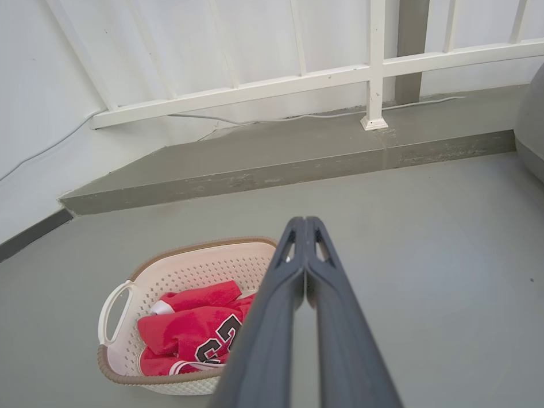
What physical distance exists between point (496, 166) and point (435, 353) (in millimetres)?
594

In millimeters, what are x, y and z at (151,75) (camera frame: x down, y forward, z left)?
(-423, 950, 394)

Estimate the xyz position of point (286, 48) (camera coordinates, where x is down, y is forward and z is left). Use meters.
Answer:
(-0.548, 0.985, -0.053)

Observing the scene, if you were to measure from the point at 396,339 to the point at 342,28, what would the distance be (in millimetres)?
961

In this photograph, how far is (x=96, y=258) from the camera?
0.785m

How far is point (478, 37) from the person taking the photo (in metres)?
0.798

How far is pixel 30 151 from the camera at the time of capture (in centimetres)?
81.1

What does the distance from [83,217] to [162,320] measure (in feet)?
2.171

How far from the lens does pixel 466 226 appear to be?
616 millimetres

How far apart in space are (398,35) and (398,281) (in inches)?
34.04

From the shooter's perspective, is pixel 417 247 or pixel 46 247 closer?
pixel 417 247

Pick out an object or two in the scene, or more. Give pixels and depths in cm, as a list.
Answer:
- basket [192,266]: 56.1 cm

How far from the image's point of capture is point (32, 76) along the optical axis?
29.56 inches

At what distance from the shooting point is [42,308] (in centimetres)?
69.1

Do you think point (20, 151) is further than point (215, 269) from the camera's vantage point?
Yes

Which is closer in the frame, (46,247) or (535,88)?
(535,88)

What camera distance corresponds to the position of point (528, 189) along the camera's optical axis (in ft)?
2.159

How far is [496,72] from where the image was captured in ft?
3.185
